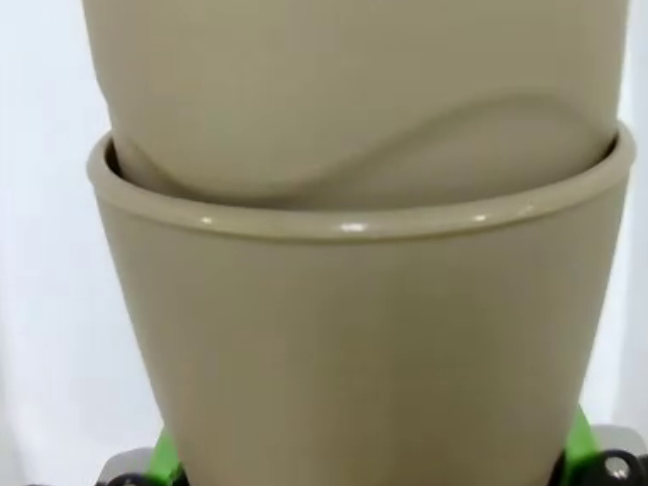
| measured depth of the point at (x=193, y=461) | 9.3 cm. |
| the point at (x=359, y=149) range from camera | 6.1 cm. |
| the point at (x=442, y=224) observed depth | 6.1 cm. |
| camera-to-point at (x=340, y=124) distance | 6.0 cm. |
| closest between the point at (x=219, y=469) and the point at (x=433, y=126) | The point at (x=433, y=126). |
